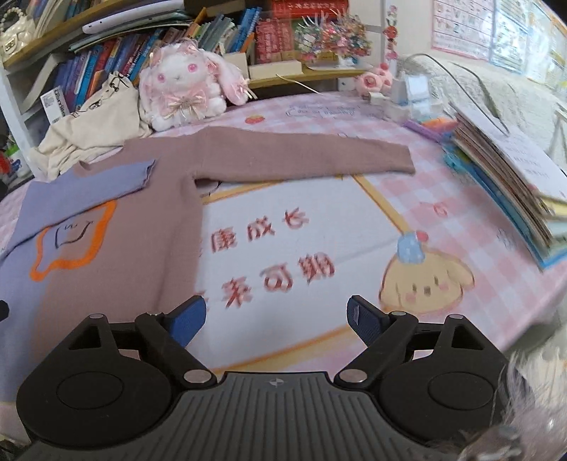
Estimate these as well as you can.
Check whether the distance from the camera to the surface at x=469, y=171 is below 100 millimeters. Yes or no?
No
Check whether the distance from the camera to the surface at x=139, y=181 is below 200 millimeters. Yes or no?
No
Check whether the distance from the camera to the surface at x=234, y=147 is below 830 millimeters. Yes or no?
Yes
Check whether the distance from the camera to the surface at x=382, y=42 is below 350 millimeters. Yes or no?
No
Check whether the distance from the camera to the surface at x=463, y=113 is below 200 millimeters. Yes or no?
No
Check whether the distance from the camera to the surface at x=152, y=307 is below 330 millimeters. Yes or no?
Yes
